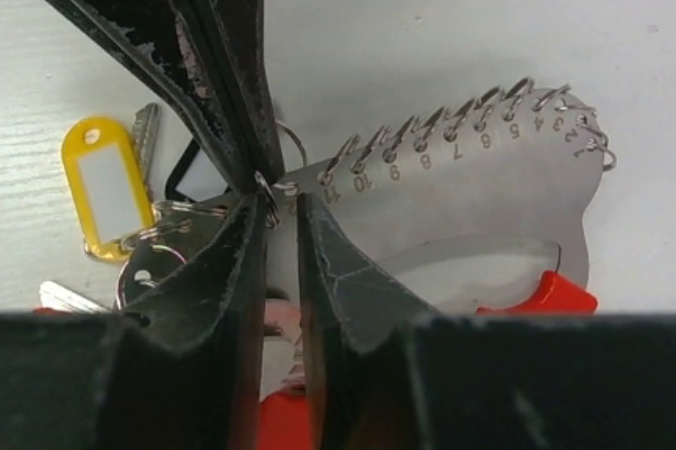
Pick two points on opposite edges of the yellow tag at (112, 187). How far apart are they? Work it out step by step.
True span ≈ 2.2 cm
Edges: (74, 198), (141, 179)
Span in pixels = sqrt((141 - 74)^2 + (198 - 179)^2) = 70 px
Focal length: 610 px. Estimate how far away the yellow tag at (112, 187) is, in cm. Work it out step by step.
Depth = focal length * true span / span in pixels = 610 * 2.2 / 70 = 19.2 cm
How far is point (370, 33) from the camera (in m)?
0.217
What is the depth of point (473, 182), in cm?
18.4
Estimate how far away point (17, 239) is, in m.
0.190
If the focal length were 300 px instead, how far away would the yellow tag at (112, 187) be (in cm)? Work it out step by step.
Depth = focal length * true span / span in pixels = 300 * 2.2 / 70 = 9.4 cm
